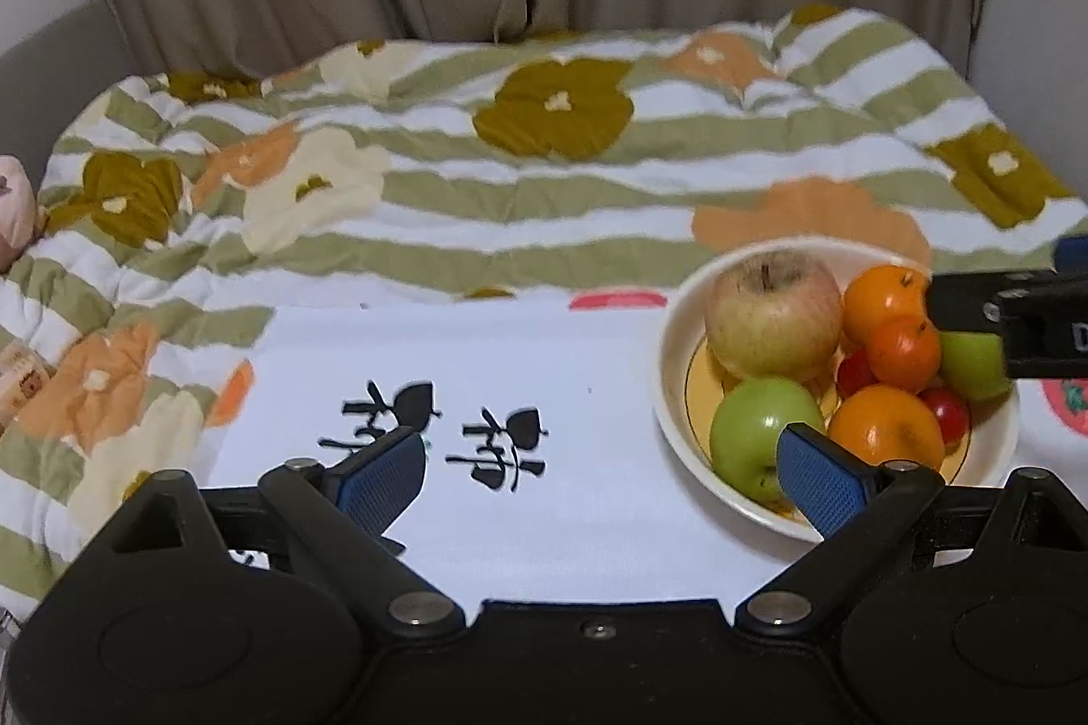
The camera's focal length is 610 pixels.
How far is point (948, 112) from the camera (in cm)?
85.4
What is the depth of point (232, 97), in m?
1.16
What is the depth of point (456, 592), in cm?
24.9
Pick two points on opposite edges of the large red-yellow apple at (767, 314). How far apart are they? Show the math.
Actual span ≈ 6.9 cm
Endpoints: (704, 311), (841, 319)
Span in pixels = √((841 - 704)² + (319 - 311)²) = 137 px
